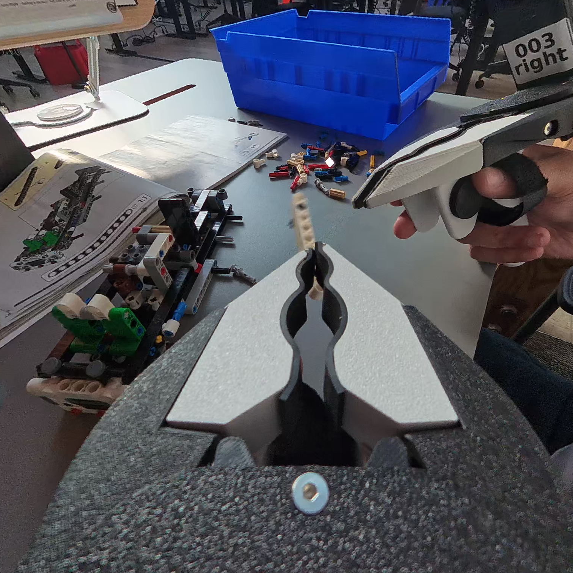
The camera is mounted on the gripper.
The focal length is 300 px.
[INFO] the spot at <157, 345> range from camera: 19.0 cm
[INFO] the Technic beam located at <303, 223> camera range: 16.1 cm
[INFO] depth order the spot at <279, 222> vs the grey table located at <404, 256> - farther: The spot at <279, 222>
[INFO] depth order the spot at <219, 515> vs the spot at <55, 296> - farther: The spot at <55, 296>
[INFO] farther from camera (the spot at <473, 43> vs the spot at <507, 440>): The spot at <473, 43>
